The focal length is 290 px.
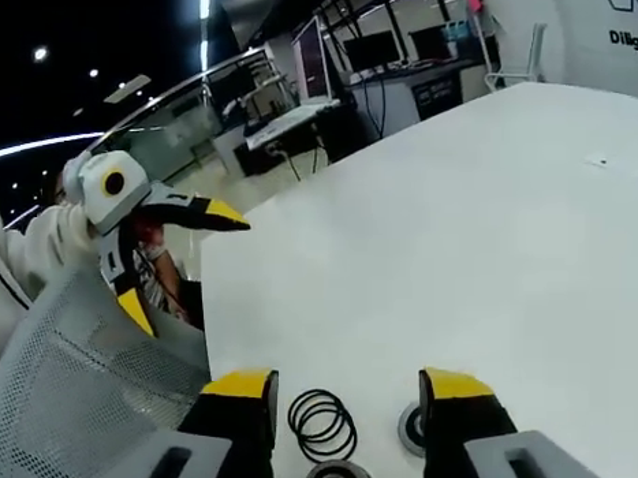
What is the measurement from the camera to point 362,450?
0.516 feet

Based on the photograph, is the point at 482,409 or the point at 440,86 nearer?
the point at 482,409

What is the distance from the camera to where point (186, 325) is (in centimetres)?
32.8

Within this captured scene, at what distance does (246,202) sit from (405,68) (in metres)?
2.138

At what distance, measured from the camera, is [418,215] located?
1.166ft

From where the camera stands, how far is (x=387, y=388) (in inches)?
7.52

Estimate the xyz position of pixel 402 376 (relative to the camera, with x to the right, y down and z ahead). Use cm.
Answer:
(6.1, 10.4, 19.4)

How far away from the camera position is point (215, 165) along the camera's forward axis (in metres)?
5.028

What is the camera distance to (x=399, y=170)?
1.588 ft

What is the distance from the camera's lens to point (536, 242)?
232 mm

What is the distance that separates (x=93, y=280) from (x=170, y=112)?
5.904m

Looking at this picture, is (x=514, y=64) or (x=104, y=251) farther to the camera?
(x=514, y=64)

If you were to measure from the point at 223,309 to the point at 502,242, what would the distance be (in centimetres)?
34.0

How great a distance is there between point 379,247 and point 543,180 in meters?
0.249

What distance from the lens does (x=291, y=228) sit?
1.512ft

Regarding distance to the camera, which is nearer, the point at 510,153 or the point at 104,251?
the point at 104,251

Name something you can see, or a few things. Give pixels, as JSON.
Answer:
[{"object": "rings", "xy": [323, 422]}]

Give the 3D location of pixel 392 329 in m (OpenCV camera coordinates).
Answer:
(0.062, 0.078, 0.233)
